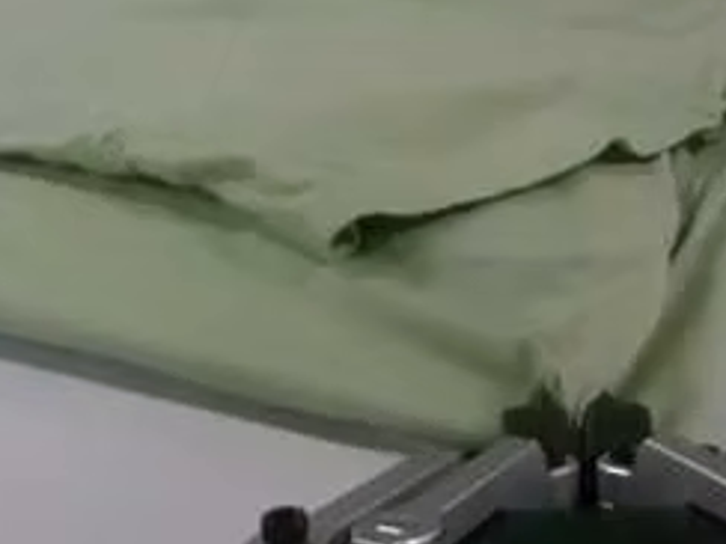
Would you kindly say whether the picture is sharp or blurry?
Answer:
It's rather blurry, with soft detail.
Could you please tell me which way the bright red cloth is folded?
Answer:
The cloth is pale green, not red.
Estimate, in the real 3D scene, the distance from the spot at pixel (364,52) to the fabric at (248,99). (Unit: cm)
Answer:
6.2 centimeters
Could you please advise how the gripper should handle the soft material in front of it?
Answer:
Pinch a raised fold gently and lift it slowly so that it doesn't slip or snag.
